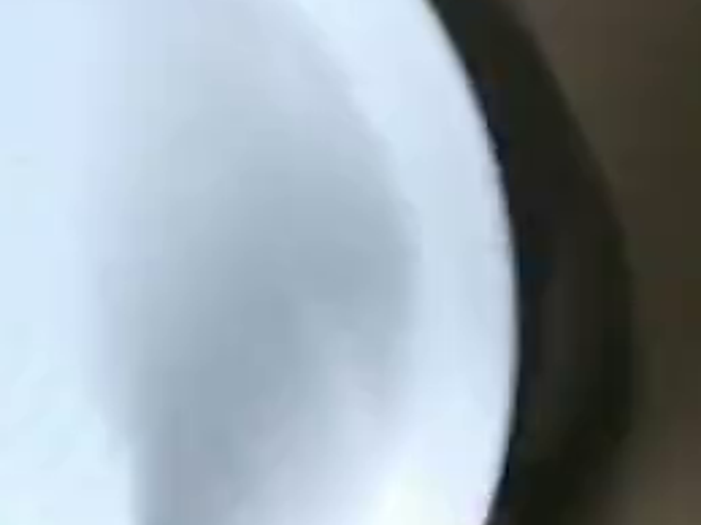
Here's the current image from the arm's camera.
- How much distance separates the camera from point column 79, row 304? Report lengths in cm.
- 16.2cm or so.
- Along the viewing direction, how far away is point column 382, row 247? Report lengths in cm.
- Looks like 16.0cm.
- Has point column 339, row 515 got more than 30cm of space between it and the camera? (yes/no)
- No
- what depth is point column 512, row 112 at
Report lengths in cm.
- Roughly 16.3cm from the viewpoint.
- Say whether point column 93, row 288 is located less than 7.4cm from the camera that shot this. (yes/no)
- No
